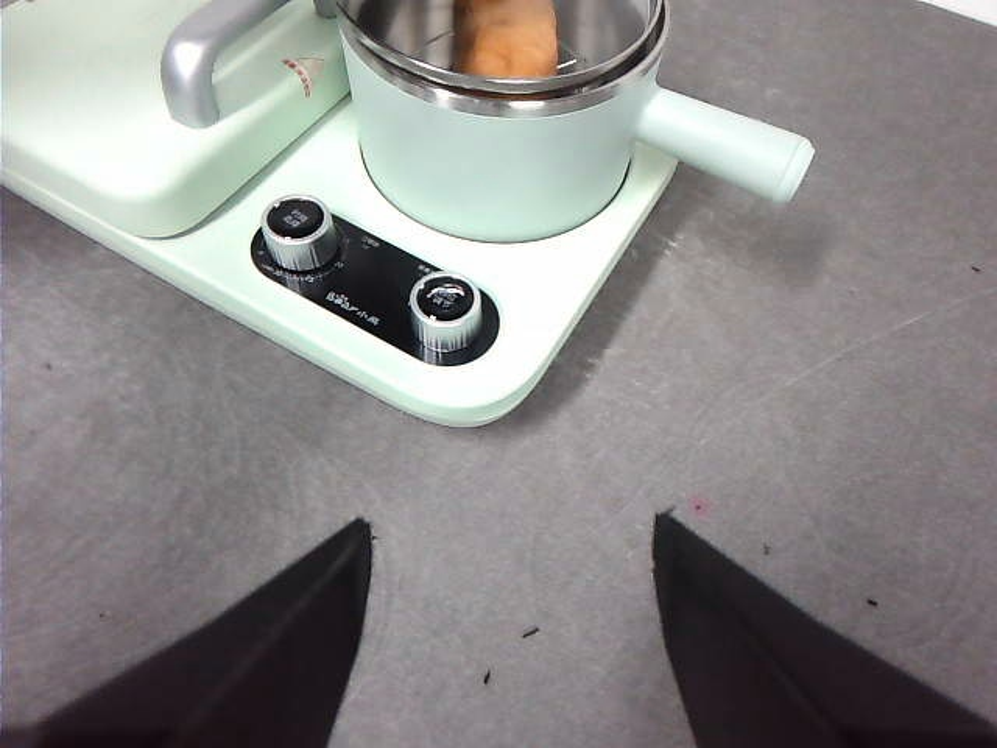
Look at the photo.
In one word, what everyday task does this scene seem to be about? Cooking
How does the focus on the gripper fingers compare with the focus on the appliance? The gripper fingers are blurry, while the appliance is noticeably sharper.
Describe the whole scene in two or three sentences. A pale mint-green countertop cooking appliance with two silver-and-black knobs sits on a grey, speckled surface. A matching pot with a side handle rests on it, holding an orange-brown item, and a closed section with a silver handle is to its left. Two dark gripper fingers reach in from the bottom of the view.
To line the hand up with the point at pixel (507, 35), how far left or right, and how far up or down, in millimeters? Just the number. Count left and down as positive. +2, -100
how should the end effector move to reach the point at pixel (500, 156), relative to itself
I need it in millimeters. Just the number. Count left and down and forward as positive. +5, -48, +227
